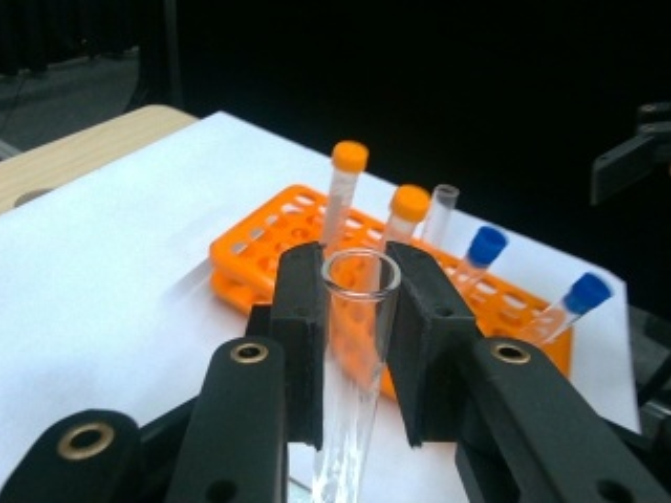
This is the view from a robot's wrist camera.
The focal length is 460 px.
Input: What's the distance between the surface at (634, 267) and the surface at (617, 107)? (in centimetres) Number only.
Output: 42.2
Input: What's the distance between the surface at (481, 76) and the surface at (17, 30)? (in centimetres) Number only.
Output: 191.4
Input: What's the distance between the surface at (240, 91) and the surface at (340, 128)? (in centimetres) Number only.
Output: 32.3
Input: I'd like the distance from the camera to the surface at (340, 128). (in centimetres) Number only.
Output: 124.4
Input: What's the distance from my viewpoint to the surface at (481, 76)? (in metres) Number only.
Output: 1.055
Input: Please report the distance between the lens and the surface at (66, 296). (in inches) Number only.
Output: 11.9
